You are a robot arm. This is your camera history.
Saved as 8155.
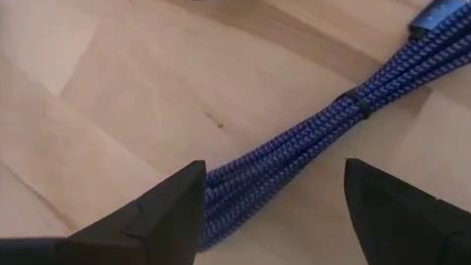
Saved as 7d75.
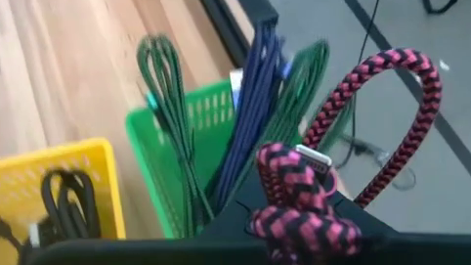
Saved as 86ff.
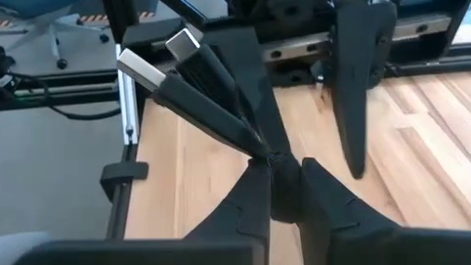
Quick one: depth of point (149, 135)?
Around 493 millimeters.

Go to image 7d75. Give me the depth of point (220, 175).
Roughly 236 millimeters.

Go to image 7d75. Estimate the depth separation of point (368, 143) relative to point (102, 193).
Around 1002 millimeters, I think.

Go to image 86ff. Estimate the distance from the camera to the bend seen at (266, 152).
Somewhere near 104 millimeters.

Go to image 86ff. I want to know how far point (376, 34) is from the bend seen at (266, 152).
Around 91 millimeters.

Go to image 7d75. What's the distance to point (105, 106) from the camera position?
It's 289 millimeters away.

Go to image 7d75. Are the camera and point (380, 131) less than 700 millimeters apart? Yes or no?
No.

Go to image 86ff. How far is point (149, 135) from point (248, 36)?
My estimate is 372 millimeters.

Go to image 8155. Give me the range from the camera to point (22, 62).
Roughly 177 millimeters.

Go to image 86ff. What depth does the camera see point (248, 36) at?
Around 151 millimeters.

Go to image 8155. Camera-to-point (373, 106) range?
Its depth is about 122 millimeters.

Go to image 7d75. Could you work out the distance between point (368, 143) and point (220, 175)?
Straight line: 1153 millimeters.

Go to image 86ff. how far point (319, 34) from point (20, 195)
roughly 1598 millimeters

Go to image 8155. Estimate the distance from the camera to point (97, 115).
The camera is 163 millimeters from point (97, 115).

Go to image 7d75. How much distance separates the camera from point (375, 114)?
Maybe 1309 millimeters.

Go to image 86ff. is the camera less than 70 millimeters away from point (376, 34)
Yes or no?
No.

